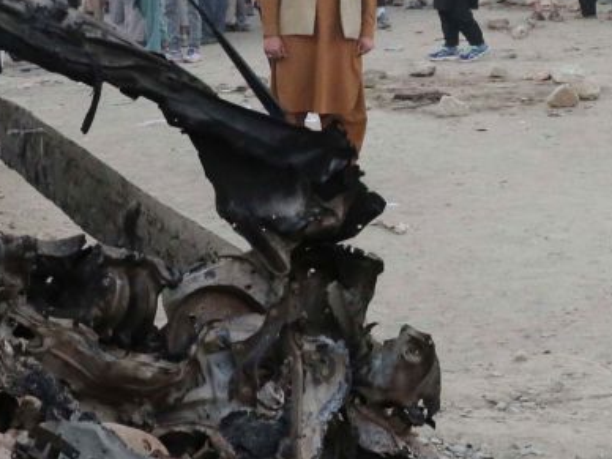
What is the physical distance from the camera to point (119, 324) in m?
4.82

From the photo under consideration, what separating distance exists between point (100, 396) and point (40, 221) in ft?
17.2

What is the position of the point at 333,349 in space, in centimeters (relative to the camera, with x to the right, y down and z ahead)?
(6, 28, 439)

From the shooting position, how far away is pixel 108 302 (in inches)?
191

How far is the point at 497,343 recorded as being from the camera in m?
7.17

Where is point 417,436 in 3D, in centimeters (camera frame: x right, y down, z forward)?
(29, 54, 498)

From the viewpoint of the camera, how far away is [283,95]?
9802mm

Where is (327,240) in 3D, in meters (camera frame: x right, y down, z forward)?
(0.05, 0.03, 4.48)

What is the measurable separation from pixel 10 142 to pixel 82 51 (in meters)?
8.10

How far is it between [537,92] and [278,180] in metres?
10.1

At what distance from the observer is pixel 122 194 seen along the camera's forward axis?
9995mm

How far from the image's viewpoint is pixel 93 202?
34.2 feet

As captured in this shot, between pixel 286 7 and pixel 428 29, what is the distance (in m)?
9.80

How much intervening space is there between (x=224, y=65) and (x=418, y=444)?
1193 centimetres

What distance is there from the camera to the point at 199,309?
15.2ft

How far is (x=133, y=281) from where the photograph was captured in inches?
192

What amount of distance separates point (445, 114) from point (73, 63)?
370 inches

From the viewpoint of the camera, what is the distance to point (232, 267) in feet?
15.2
